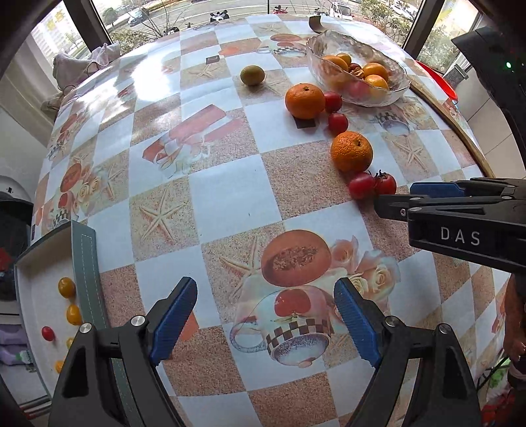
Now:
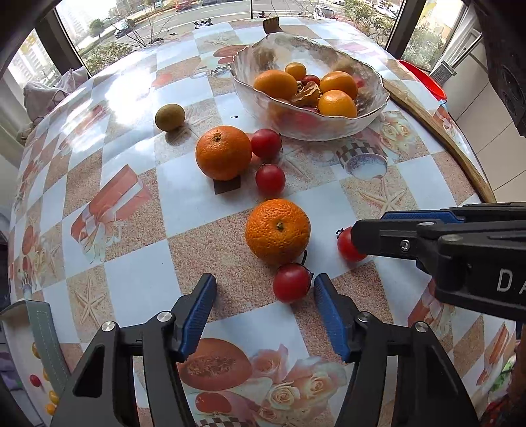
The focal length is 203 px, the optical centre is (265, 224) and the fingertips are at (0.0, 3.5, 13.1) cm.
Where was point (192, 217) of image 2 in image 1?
[280, 141]
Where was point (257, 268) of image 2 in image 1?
[333, 176]
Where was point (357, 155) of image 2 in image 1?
[389, 120]
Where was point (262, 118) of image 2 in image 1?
[329, 85]
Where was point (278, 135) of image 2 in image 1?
[340, 97]
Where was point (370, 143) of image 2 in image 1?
[397, 114]
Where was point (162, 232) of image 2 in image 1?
[255, 149]
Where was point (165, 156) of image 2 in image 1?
[251, 101]
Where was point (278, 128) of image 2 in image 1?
[340, 93]
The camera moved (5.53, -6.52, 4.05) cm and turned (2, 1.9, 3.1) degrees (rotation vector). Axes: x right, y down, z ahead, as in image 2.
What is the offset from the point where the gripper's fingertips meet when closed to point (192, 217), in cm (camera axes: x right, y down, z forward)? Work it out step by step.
Match in image 1: (280, 141)
Lens distortion: small
With the camera's turn undone = (280, 141) rotated by (-2, -1.9, -3.1) degrees = (269, 149)
Disparity in x = 269 - 192 = 77 px
Pixels from centre = 269 - 265 = 4 px
Depth = (focal length · move right - pixels from centre · move ahead) / disparity = (203 · 5.53 - 4 · 4.05) / 77 = (1122.59 - 16.2) / 77 = 1106.39 / 77 = 14.4 cm
Right of the camera ≈ -5.3 cm
Down from the camera ≈ -0.5 cm
From the fingertips = (right, down, depth) - fingertips = (-5.3, -0.5, 14.4) - (0.0, 3.5, 13.1) = (-5.3, -4.0, 1.3) cm
Between the fingers? no
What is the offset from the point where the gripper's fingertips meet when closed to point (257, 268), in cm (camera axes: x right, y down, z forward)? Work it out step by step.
Match in image 1: (333, 176)
Lens distortion: small
With the camera's turn undone = (333, 176) rotated by (-2, -1.9, -3.1) degrees = (323, 181)
Disparity in y = 181 - 268 = -87 px
Pixels from centre = 181 - 224 = -43 px
Depth = (focal length · move down - pixels from centre · move ahead) / disparity = (203 · (-6.52) - (-43) · 4.05) / (-87) = (-1323.56 - (-174.15)) / (-87) = -1149.41 / (-87) = 13.2 cm
Right of the camera = (x - centre x) · depth / focal length = (257 - 265) · 13.2 / 203 = -0.5 cm
Down from the camera = (y - centre y) · depth / focal length = (268 - 224) · 13.2 / 203 = 2.9 cm
From the fingertips = (right, down, depth) - fingertips = (-0.5, 2.9, 13.2) - (0.0, 3.5, 13.1) = (-0.5, -0.6, 0.1) cm
Between the fingers? yes
